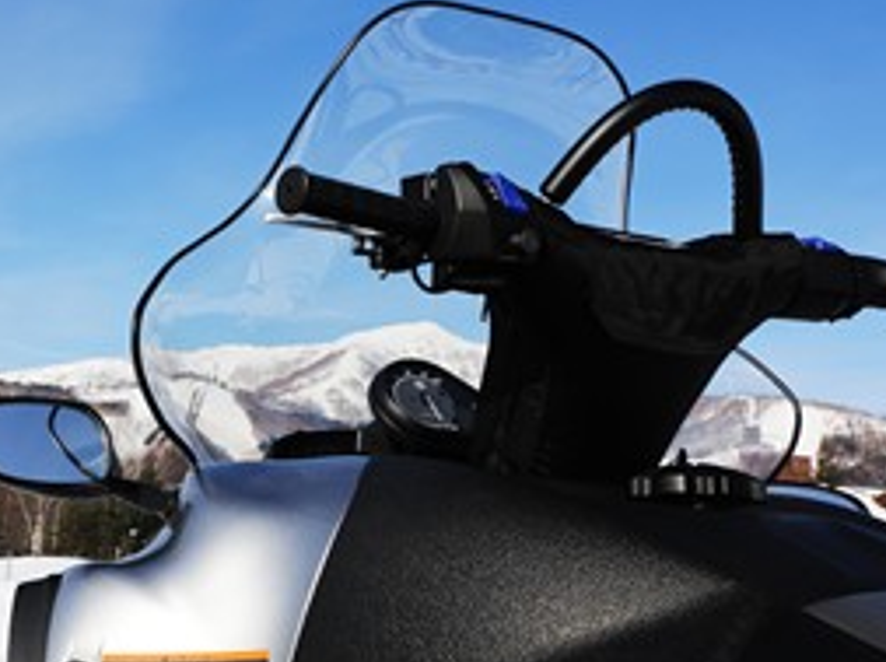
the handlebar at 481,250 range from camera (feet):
5.0
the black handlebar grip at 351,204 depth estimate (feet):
5.0
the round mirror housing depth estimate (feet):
6.2
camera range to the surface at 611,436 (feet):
5.1
